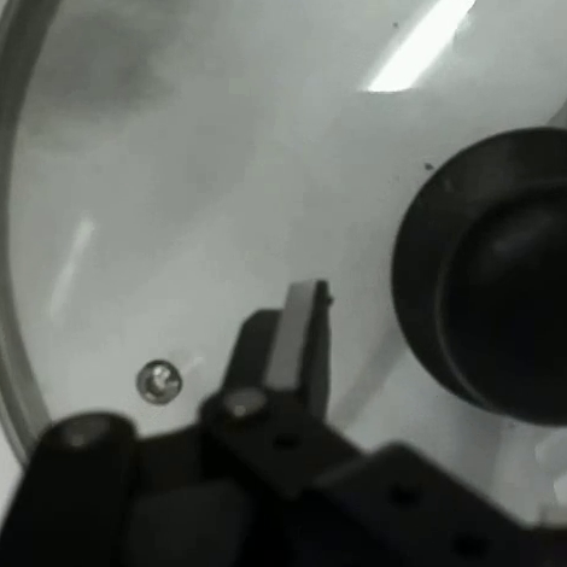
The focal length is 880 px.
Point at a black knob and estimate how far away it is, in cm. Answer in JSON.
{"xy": [541, 256], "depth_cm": 15.8}
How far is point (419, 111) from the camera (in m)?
0.209
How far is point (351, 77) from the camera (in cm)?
20.7
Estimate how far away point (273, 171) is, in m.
0.209
